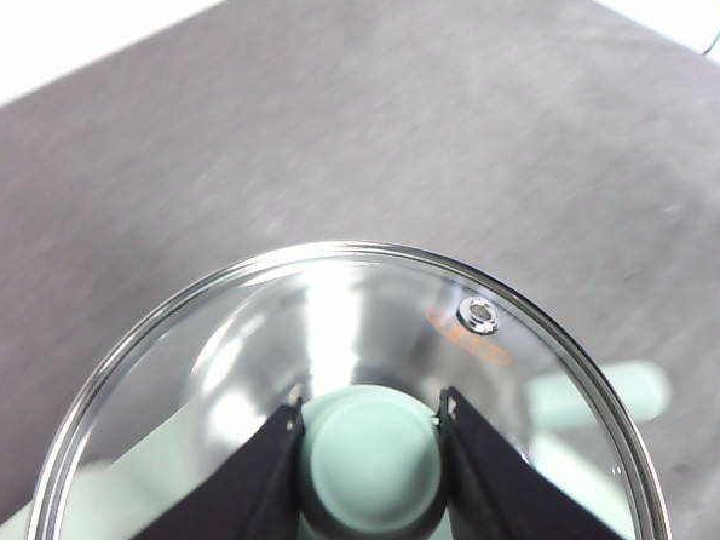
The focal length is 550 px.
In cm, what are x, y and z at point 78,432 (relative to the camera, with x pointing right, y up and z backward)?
(-7.1, -4.1, -14.1)

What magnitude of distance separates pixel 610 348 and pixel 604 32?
1.421ft

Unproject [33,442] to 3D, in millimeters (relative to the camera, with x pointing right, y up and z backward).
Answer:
(-211, -111, -359)

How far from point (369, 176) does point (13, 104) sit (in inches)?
13.34

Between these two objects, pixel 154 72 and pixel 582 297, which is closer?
pixel 582 297

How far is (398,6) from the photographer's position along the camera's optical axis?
66.4 centimetres

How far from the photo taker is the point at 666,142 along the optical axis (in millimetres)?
566

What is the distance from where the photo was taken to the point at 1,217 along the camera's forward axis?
0.454 m

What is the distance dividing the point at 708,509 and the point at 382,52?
1.696 ft

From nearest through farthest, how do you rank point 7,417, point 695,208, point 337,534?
point 337,534, point 7,417, point 695,208

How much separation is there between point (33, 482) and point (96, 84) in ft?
1.234

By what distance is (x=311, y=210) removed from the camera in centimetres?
48.3

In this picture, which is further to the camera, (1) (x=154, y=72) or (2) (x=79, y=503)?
(1) (x=154, y=72)

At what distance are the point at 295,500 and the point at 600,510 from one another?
8.0 centimetres

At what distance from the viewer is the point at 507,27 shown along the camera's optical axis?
65.7cm

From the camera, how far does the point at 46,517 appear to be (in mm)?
132

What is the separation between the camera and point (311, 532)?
0.336ft

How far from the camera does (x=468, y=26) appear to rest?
653mm

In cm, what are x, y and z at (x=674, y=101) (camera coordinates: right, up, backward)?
(34.6, 18.6, -60.3)

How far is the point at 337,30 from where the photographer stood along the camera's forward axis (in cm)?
62.6

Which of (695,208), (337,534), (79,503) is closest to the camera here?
(337,534)

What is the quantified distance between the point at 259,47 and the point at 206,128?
133mm
